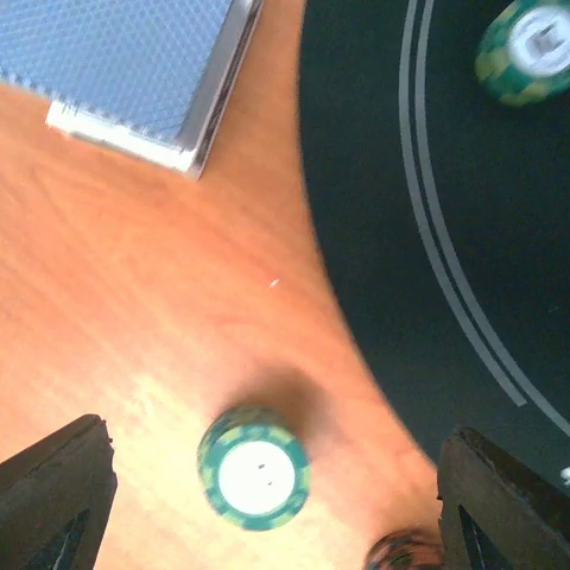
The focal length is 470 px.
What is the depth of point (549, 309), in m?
0.194
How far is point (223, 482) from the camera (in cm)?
16.9
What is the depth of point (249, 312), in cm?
20.4
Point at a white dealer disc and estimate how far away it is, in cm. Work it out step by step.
Location: (258, 475)
Endpoints: (219, 477), (295, 477)
Size in pixels = 295 − 219 = 76 px
Real size ≈ 2.8 cm
Depth = focal length × real size / size in pixels = 470 × 2.8 / 76 = 17.3 cm
